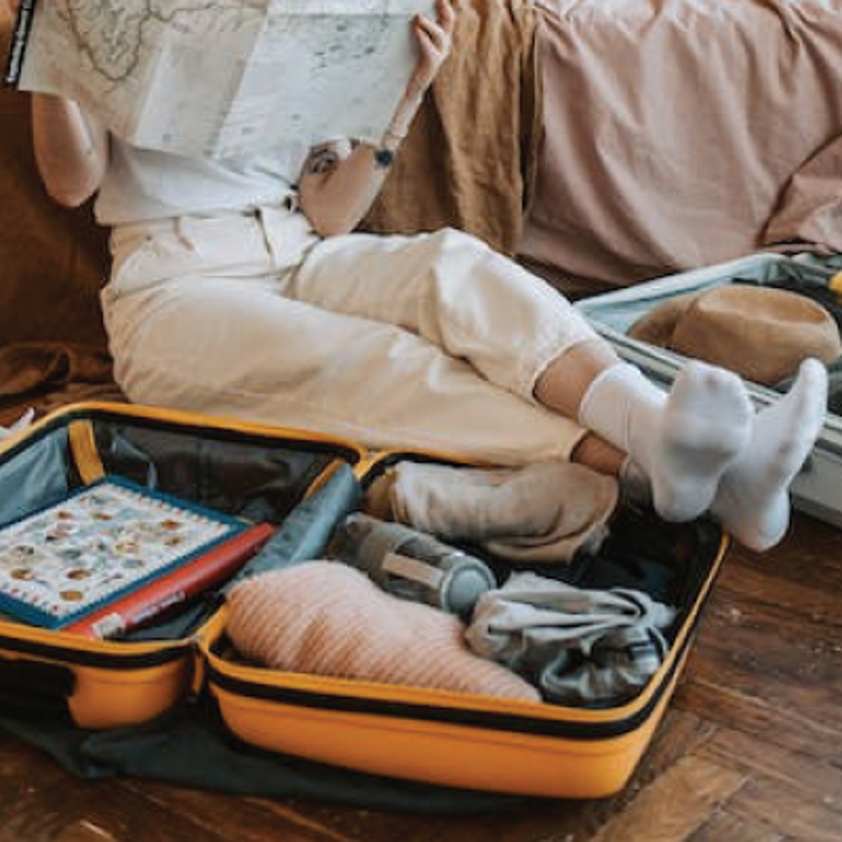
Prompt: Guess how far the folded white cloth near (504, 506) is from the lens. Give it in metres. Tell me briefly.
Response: The depth is 2.49 meters.

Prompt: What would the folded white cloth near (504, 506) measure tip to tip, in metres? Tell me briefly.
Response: That's around 0.26 meters.

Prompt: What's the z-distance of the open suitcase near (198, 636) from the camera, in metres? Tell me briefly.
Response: Roughly 2.25 meters.

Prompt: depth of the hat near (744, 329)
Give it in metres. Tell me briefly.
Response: 2.90 meters, roughly.

